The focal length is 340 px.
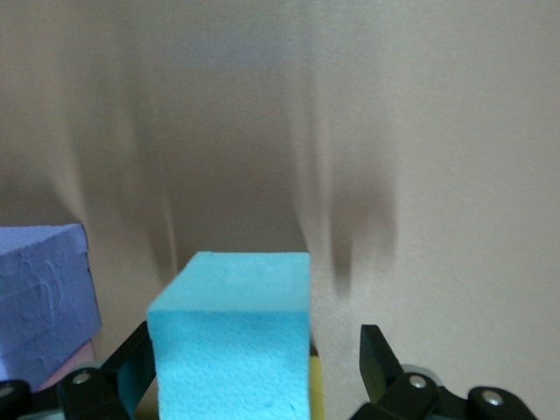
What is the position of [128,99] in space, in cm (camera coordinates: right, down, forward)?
(-7.5, -5.5, 16.3)

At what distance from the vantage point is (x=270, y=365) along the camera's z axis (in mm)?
117

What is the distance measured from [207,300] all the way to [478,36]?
160 millimetres

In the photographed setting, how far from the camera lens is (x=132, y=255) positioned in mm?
181

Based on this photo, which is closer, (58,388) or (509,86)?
(58,388)

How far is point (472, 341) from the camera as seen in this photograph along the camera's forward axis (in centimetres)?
18.1

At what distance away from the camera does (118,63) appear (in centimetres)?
15.9

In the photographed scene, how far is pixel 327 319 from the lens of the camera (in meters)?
0.183

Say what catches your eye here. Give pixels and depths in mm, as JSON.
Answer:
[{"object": "sky-blue block", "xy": [232, 341], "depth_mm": 116}]

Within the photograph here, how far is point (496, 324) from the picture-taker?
0.178 metres

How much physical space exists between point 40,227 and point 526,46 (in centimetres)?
24.8

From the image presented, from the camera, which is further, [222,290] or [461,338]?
[461,338]

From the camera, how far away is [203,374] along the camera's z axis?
11.9cm

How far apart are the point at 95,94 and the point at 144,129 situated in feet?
0.093

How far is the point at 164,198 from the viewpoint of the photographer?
17.3 cm

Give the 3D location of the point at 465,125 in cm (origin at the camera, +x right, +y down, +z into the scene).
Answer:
(8.5, -4.1, 15.7)

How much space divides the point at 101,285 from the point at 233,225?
0.273ft

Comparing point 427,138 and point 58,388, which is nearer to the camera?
point 58,388
